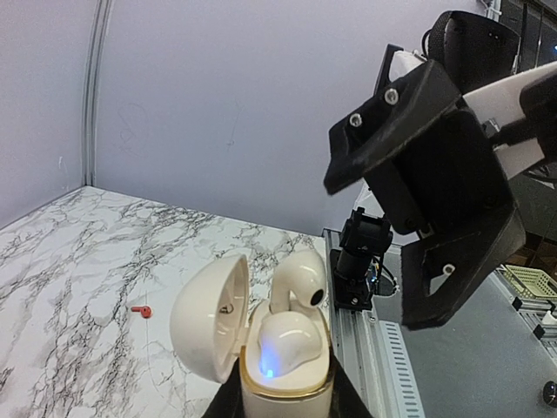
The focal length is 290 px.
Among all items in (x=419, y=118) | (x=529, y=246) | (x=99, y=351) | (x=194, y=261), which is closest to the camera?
(x=419, y=118)

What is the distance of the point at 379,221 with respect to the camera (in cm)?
48.4

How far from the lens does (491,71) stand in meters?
0.141

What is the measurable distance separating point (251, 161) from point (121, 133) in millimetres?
394

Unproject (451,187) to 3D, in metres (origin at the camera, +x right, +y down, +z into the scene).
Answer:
(0.084, -0.014, 0.130)

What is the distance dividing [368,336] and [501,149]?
0.378 m

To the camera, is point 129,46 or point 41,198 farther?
point 129,46

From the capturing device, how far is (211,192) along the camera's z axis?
2.514 feet

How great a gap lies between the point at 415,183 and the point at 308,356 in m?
0.109

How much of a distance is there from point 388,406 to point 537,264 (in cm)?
351.7

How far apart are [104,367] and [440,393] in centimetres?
44.8

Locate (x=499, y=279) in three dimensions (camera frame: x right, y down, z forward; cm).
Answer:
(62.5, 18.6, 67.9)

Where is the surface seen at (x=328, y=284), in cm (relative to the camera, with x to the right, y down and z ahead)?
(8.4, 13.1, 54.1)

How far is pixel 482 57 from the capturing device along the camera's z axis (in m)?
0.141

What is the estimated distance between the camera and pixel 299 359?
7.1 cm

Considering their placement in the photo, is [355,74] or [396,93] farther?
[355,74]

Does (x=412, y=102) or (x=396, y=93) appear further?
(x=396, y=93)

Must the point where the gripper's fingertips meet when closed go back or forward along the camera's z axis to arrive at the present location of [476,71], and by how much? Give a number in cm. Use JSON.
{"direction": "forward", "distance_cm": 5.4}

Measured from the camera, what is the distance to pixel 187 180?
0.762 m

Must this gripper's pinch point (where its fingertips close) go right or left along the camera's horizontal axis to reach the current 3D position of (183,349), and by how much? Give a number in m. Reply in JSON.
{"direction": "left", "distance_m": 0.028}

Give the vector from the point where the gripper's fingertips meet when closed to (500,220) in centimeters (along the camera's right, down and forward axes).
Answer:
(9.6, -5.0, 1.4)

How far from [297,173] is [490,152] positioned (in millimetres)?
626

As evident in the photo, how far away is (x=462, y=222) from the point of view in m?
0.131

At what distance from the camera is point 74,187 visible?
0.722m

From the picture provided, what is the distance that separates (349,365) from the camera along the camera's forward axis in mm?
364

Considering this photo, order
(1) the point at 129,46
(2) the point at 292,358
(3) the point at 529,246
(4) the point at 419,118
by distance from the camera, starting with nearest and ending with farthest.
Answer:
1. (2) the point at 292,358
2. (4) the point at 419,118
3. (1) the point at 129,46
4. (3) the point at 529,246

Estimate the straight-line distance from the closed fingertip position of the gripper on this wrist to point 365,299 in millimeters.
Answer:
444
